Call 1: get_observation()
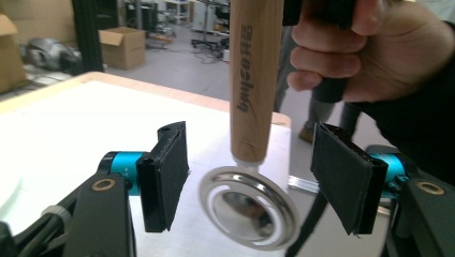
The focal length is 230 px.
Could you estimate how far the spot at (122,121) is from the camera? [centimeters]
Around 44.7 cm.
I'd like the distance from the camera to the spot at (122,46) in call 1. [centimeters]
I'd estimate 240.7 cm.
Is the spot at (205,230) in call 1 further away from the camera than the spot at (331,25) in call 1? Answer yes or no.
Yes
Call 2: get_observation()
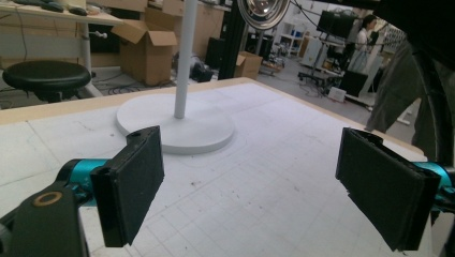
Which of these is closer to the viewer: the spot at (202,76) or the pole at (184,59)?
The pole at (184,59) is closer to the camera.
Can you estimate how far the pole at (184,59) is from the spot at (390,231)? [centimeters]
Looks like 35.7 cm.
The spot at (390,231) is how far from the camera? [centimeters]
7.2 cm, roughly.
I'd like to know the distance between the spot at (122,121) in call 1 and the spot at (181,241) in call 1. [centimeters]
Around 28.1 cm, point to point.
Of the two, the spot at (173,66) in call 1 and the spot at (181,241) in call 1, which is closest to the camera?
Looks like the spot at (181,241) in call 1.
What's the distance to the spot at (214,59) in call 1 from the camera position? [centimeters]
It's roughly 342.6 cm from the lens.
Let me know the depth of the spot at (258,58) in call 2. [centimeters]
Close to 298.0 cm.
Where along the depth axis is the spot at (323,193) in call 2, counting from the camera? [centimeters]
It's 33.5 cm away.
